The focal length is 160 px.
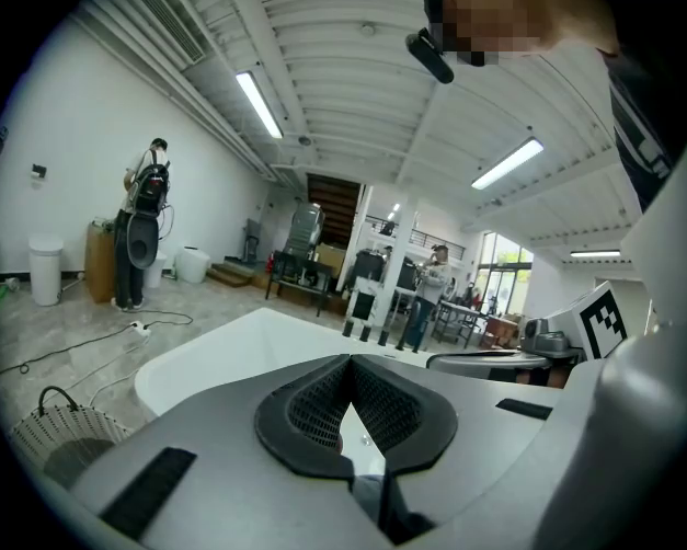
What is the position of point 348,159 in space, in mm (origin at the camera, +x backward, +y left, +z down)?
(-2771, -94, -2195)

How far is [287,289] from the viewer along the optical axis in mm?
3056

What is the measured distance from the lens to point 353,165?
290.9cm

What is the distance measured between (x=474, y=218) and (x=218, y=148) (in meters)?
5.210

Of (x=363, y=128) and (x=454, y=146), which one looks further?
(x=363, y=128)

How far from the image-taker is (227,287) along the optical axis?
8.387 feet

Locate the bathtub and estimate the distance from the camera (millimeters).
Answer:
(216,343), 484 millimeters

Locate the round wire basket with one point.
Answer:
[53,435]

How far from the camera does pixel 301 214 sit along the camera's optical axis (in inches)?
130.40

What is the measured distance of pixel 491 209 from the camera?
2423mm

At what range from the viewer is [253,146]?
8.885ft

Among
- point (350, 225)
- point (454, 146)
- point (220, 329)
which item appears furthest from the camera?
point (350, 225)

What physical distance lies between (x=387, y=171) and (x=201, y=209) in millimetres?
3537

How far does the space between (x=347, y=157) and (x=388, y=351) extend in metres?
3.239

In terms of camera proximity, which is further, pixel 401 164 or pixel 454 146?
pixel 401 164

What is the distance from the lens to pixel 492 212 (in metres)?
2.391

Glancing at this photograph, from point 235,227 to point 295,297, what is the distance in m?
2.267

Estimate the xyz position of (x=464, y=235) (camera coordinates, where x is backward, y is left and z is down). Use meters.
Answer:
(-6.185, -5.256, -1.760)

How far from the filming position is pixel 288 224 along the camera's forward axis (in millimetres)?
4851
